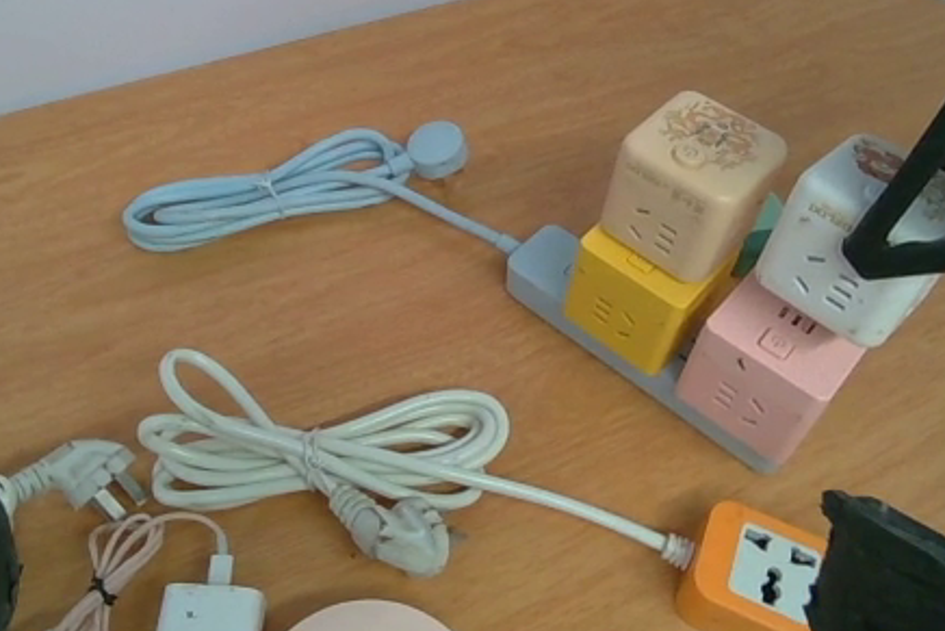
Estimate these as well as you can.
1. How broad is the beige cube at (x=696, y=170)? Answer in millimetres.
67 mm.
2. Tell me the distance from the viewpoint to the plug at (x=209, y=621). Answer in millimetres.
347 mm.
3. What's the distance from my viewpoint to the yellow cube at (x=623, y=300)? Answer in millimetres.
404 mm.
